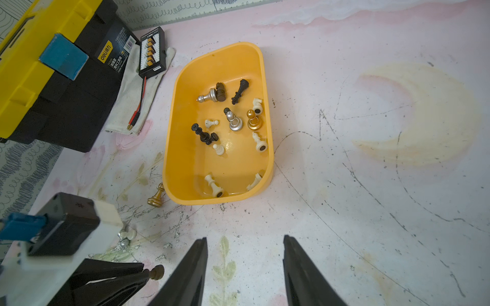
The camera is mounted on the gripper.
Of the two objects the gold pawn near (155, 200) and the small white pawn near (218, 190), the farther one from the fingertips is the gold pawn.
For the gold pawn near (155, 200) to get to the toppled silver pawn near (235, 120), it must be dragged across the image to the right.
